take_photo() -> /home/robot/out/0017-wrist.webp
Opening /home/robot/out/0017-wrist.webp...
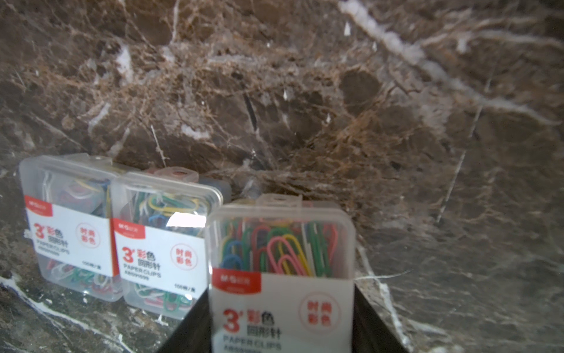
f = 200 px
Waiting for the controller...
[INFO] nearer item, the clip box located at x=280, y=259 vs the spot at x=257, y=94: clip box located at x=280, y=259
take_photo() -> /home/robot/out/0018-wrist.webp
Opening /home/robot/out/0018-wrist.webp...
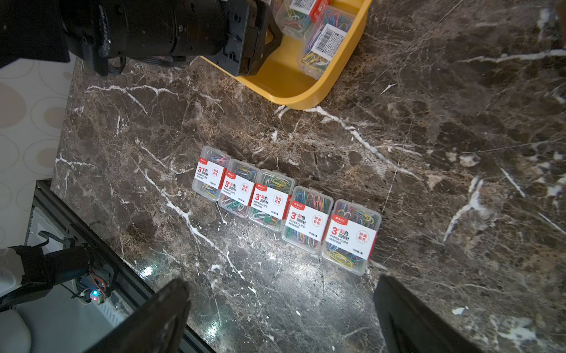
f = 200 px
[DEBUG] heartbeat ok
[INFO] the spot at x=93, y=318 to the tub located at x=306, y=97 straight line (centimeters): 63.9
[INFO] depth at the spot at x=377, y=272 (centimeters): 23.5
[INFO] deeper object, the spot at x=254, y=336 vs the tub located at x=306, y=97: spot at x=254, y=336
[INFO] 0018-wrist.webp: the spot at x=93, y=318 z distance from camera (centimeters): 44.8
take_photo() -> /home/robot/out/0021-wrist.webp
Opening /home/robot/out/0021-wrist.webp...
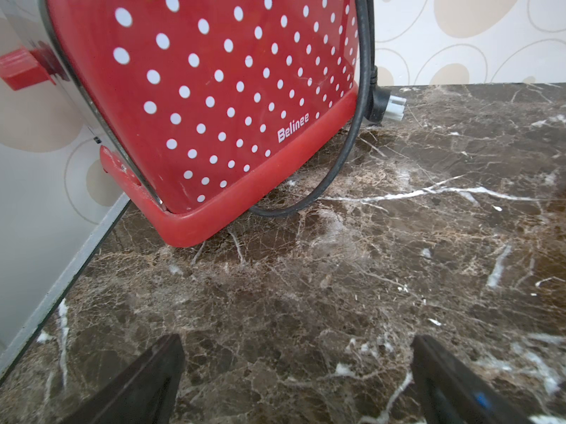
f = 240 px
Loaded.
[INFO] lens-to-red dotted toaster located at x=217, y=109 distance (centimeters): 16.0
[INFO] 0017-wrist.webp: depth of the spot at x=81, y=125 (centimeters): 11.3
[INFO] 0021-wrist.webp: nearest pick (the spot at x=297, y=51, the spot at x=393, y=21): spot at x=297, y=51
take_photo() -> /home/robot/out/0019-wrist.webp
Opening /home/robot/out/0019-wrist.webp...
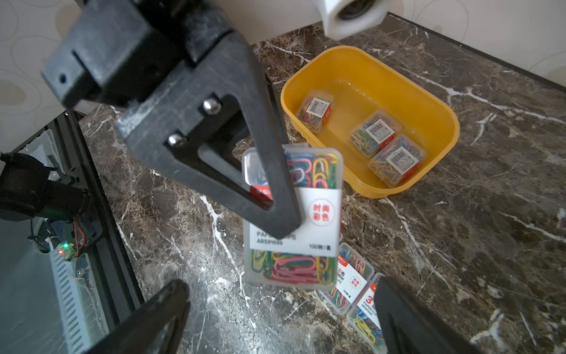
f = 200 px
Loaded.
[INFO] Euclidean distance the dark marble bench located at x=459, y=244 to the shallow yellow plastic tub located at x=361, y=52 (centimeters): 30.6
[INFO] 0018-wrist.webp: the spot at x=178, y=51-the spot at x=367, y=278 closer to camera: spot at x=178, y=51
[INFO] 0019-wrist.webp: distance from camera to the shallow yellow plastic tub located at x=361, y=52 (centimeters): 33.0
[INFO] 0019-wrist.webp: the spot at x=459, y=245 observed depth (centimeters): 26.6
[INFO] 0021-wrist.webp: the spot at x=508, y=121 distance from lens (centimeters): 26.4
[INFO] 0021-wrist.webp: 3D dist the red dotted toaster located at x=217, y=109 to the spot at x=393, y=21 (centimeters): 32.1
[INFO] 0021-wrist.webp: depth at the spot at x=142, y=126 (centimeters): 13.8
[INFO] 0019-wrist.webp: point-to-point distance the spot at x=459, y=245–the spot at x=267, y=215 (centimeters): 31.2
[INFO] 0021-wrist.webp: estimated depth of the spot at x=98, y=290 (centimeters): 20.5
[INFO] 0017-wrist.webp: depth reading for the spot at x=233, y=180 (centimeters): 10.5
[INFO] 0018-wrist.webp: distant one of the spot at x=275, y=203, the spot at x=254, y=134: spot at x=254, y=134
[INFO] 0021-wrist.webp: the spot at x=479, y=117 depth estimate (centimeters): 27.6
